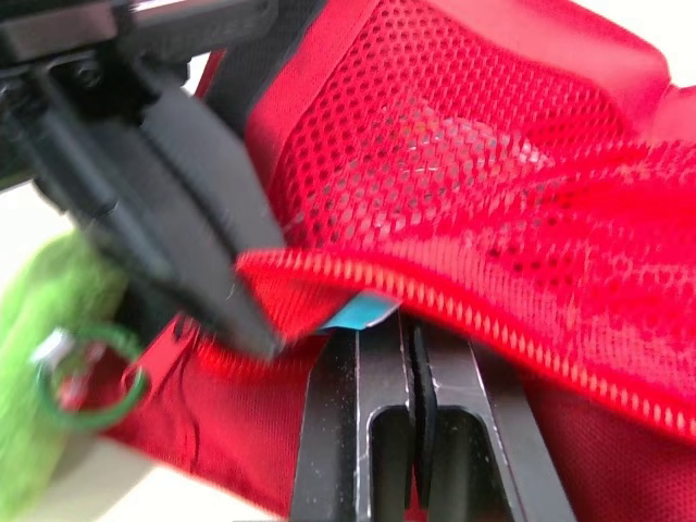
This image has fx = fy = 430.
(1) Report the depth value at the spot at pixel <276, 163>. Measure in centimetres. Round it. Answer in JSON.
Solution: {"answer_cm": 10}
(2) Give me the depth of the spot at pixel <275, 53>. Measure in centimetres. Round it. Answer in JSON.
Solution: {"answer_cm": 11}
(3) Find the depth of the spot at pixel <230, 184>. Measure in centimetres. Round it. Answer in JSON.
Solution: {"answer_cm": 8}
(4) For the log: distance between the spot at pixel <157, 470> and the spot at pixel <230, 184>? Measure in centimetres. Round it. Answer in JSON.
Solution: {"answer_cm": 8}
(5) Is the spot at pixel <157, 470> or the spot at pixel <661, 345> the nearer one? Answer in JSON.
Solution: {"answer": "spot at pixel <661, 345>"}
